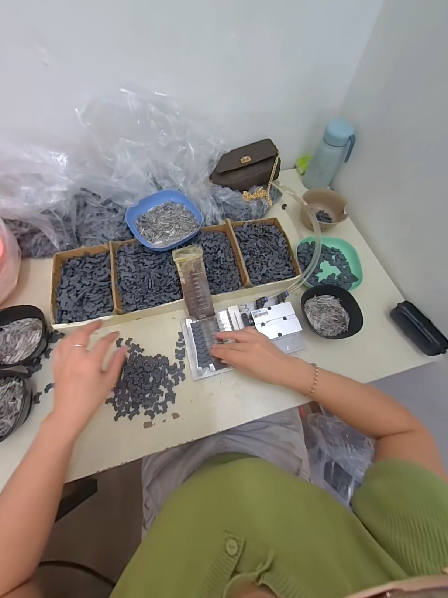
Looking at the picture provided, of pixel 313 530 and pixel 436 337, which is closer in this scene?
pixel 313 530

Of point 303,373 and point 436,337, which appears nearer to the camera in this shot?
point 303,373

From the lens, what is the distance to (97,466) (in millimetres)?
338

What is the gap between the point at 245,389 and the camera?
0.396m

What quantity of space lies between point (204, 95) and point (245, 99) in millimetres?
95

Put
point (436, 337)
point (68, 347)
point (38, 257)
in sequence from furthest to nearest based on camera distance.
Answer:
point (38, 257) → point (436, 337) → point (68, 347)

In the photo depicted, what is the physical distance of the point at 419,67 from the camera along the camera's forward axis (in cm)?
42.9

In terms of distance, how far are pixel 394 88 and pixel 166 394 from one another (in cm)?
78.3

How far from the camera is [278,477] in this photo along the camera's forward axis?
29.1cm

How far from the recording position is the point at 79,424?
281 millimetres

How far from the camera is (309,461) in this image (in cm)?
52.6

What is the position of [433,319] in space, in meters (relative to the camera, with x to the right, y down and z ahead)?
(0.407, 0.040, 0.425)

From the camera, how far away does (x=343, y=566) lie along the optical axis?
0.196 meters

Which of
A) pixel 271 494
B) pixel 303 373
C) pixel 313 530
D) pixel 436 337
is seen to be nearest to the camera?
pixel 313 530

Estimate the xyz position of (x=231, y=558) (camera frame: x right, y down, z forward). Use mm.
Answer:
(7, 261, 221)

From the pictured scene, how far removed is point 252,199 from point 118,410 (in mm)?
525

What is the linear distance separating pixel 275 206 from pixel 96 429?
2.051ft

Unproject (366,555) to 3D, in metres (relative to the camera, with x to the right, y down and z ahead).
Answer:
(0.129, 0.232, 0.199)

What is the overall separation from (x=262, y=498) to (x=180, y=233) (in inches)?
17.94

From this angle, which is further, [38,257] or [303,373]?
[38,257]

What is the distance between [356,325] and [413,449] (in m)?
0.192

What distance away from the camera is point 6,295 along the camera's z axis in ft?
1.353

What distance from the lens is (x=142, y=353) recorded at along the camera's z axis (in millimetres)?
412
